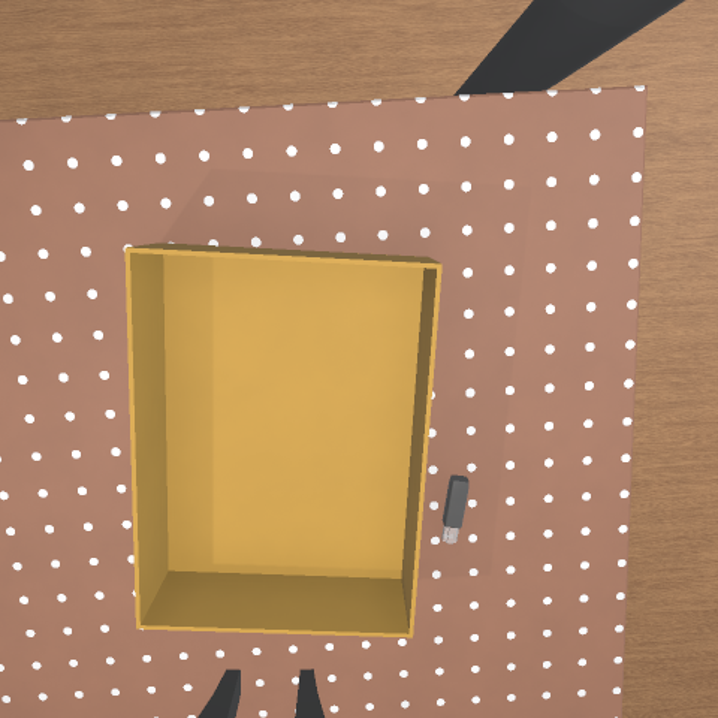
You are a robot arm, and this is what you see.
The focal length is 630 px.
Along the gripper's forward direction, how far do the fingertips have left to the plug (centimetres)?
35.7
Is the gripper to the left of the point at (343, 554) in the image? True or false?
True.
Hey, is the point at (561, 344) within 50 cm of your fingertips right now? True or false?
True.
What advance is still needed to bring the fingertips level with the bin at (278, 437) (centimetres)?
36.8
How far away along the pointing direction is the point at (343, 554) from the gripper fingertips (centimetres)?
36.9
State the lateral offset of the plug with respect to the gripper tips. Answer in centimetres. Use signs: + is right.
+10.6
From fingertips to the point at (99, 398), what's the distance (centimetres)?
41.4
